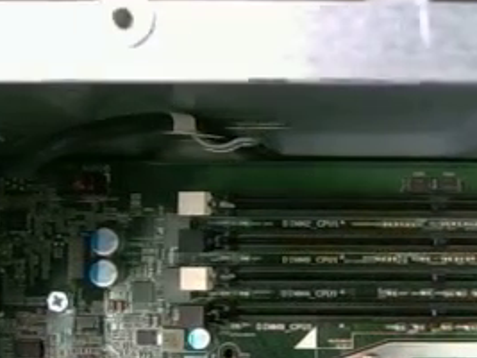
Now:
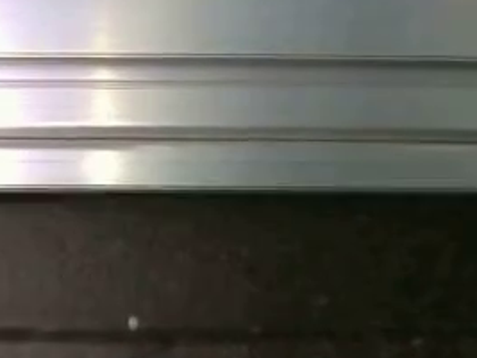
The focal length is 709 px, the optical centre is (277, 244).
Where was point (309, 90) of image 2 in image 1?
out of view
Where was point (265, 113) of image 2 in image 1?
hidden
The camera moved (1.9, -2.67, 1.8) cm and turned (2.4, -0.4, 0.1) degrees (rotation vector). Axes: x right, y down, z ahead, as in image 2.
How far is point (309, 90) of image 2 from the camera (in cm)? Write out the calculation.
Same point in image 1: out of view, so can't triangulate
Depth: about 20.0 cm
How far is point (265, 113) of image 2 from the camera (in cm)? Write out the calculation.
Same point in image 1: hidden, so can't triangulate
Depth: about 20.1 cm
